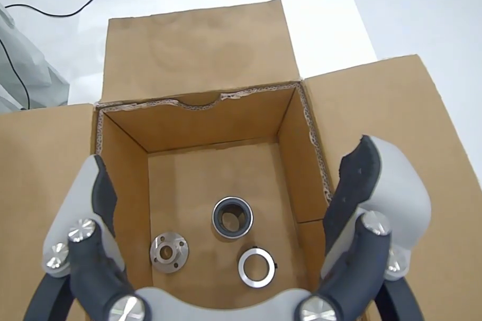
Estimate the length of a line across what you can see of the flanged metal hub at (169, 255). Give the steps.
Physical span ~ 5.7 cm
Opposite edges: (169, 231), (169, 273)
Span in pixels = 273 - 231 = 42 px
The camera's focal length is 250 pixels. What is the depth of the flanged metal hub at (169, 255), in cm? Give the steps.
Distance from the camera = focal length * physical span / span in pixels = 250 * 5.7 / 42 = 33.9 cm
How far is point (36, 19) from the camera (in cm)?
132.1
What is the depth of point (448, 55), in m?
1.21
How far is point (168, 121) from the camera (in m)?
0.32
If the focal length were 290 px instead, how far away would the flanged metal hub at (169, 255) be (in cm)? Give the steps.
Distance from the camera = focal length * physical span / span in pixels = 290 * 5.7 / 42 = 39.4 cm
